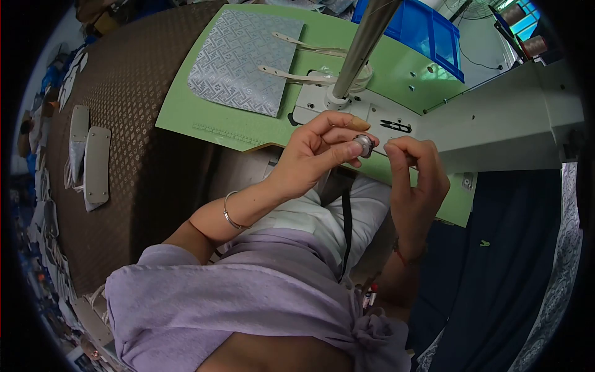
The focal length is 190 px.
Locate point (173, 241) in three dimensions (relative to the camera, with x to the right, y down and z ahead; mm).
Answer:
(-214, 94, 255)

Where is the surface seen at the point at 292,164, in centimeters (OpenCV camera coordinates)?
(-1.0, -2.3, 21.0)

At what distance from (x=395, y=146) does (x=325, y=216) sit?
0.333 meters

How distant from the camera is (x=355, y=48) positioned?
240mm

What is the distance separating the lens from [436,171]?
0.148m

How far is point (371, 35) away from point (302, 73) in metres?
0.351

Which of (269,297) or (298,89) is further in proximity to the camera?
(298,89)

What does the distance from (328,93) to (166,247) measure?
18.61 inches

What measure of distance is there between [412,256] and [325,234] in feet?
0.799

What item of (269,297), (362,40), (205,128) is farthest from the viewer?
(205,128)

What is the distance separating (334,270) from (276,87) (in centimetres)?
47.1

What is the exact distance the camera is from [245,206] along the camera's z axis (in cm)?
25.7

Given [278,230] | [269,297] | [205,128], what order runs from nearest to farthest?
[269,297] < [278,230] < [205,128]

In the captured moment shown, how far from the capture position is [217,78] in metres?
0.393

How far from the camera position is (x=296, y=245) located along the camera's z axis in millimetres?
376

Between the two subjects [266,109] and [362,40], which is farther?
[266,109]

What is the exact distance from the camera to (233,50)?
39.1cm

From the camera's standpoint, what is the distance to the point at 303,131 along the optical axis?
0.205 metres

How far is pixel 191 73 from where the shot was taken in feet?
1.213

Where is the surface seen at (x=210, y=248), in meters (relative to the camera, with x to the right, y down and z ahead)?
(-0.167, 0.115, 0.304)

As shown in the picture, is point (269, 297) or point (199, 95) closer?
point (269, 297)

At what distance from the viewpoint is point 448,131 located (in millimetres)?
349

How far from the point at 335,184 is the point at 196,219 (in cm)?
104.3
